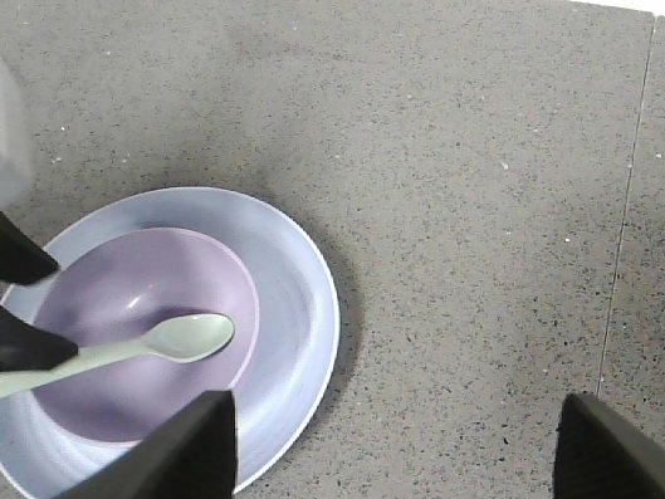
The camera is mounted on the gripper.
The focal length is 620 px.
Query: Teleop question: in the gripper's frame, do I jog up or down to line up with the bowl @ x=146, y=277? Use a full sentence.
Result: To aim directly at the bowl @ x=146, y=277, the end effector must shift, in its own frame, down.
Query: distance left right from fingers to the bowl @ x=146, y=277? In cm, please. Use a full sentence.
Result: Laterally, the bowl @ x=146, y=277 lies away from the gripper tips by 16.4 centimeters to the left.
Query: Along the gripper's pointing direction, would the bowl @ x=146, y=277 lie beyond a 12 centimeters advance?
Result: yep
